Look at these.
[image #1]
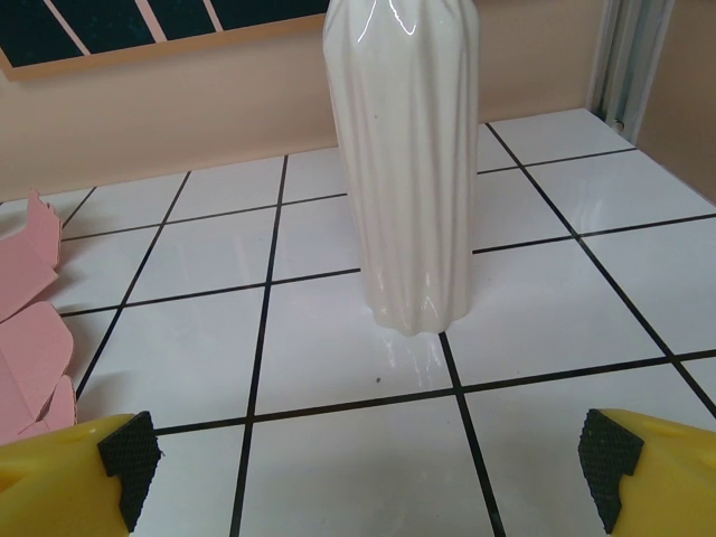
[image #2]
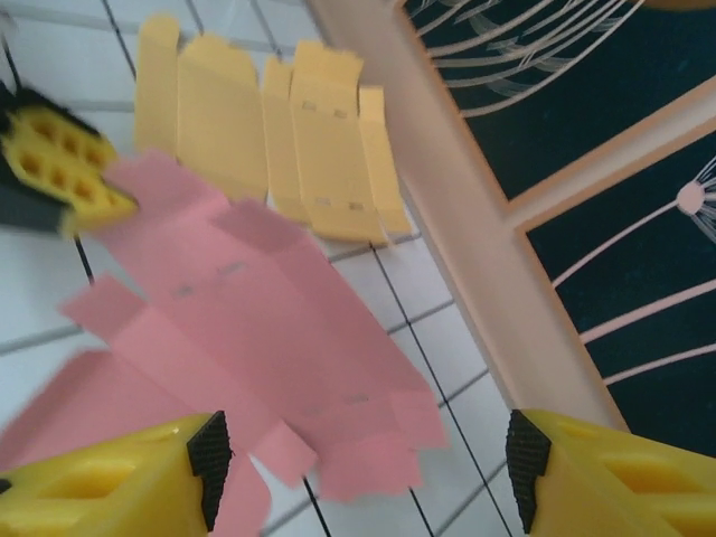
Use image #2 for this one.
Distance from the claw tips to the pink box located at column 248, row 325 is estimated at 22.2 centimeters.
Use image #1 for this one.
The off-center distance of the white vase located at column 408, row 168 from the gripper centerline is 1.7 centimeters right.
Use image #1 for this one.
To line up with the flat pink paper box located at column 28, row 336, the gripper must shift left.
